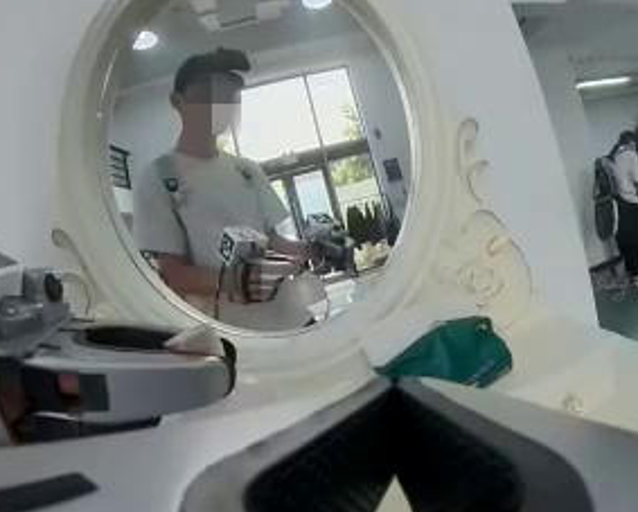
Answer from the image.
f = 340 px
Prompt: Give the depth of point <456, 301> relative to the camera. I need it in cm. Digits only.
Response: 40.9

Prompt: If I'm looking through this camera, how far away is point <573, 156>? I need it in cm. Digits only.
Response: 275.9

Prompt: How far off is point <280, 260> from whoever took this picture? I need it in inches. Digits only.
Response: 17.8

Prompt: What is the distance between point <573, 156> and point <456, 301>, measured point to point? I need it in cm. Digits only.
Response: 353.6

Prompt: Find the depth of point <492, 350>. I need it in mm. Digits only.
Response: 351

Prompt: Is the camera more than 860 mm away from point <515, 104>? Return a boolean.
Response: false

